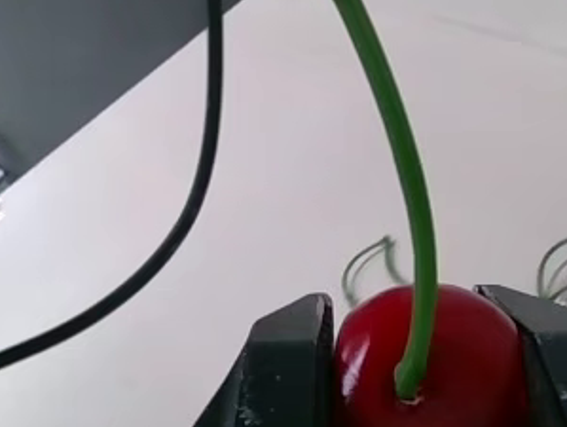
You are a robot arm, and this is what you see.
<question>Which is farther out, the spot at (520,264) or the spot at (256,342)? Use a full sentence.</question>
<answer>Of the spot at (520,264) and the spot at (256,342), the more remote from the camera is the spot at (520,264).</answer>
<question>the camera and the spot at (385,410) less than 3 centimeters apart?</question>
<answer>no</answer>
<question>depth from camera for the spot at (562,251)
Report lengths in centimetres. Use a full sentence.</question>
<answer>The camera sees the spot at (562,251) at a depth of 28.4 centimeters.</answer>
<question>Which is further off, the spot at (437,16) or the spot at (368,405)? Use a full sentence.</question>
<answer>Ranking the spot at (437,16) and the spot at (368,405) by depth, the farther comes out as the spot at (437,16).</answer>
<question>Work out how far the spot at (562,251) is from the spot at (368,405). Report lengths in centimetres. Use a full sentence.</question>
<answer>The distance separating the spot at (562,251) and the spot at (368,405) is roughly 23.5 centimeters.</answer>
